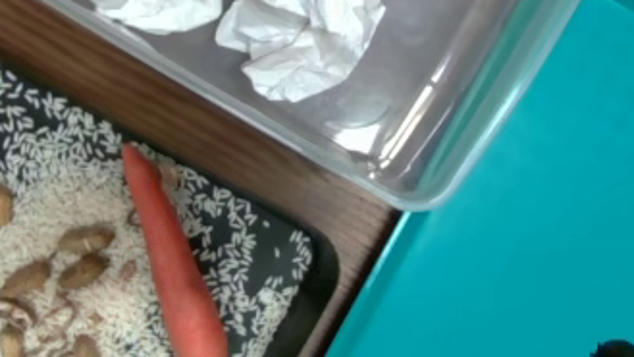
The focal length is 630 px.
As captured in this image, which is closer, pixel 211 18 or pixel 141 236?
pixel 211 18

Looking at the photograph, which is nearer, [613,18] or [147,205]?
[147,205]

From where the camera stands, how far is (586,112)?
36.8 centimetres

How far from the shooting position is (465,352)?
1.233ft

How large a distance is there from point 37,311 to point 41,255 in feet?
0.103

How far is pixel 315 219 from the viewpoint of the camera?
0.362 m

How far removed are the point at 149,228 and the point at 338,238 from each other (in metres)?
0.107

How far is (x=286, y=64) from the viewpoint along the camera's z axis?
31.6 cm

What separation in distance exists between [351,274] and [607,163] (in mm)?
163

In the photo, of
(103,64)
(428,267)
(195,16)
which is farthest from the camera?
(428,267)

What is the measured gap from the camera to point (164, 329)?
35.5cm

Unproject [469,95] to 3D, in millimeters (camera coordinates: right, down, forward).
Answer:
(84, -46, 348)

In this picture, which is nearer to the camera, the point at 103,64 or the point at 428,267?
the point at 103,64

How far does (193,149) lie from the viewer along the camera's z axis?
13.87 inches

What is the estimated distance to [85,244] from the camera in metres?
0.347

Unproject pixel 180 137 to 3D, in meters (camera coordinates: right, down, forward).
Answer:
(-0.078, -0.023, 0.351)

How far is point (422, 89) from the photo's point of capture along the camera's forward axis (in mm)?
358

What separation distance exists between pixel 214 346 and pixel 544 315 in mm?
193

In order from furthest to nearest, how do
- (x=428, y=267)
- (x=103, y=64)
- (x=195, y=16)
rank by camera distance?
(x=428, y=267)
(x=103, y=64)
(x=195, y=16)

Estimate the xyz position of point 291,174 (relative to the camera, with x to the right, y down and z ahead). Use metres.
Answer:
(-0.015, -0.003, 0.359)

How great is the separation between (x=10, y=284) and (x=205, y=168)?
0.126 metres

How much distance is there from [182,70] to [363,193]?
13.2 cm

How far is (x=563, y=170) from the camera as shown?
0.370 metres
